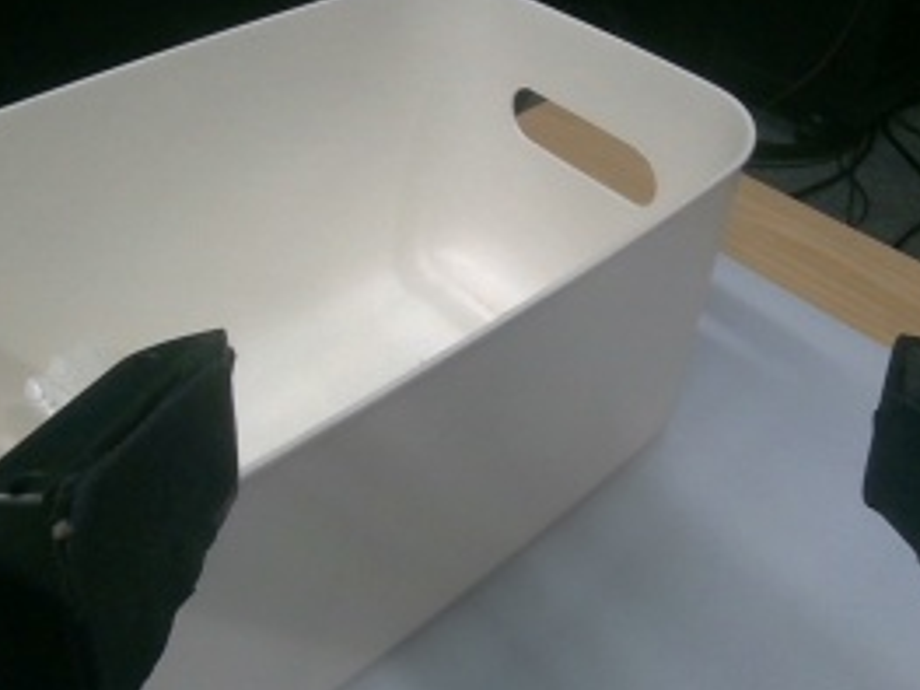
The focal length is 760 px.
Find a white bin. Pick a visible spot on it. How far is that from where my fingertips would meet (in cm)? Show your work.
Where the fingertips would meet: at (534, 375), depth ≈ 11.2 cm
White bin: at (288, 187), depth ≈ 34.0 cm
Forward = object depth - fingertip depth = 34.0 - 11.2 = 22.8 cm
Right of the fingertips ≈ -9.2 cm
Down from the fingertips ≈ -7.1 cm
Distance = sqrt(forward^2 + right^2 + down^2) = sqrt(22.8^2 + (-9.2)^2 + (-7.1)^2) = 25.6 cm
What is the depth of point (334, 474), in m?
0.170
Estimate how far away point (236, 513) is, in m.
0.156
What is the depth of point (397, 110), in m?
0.352
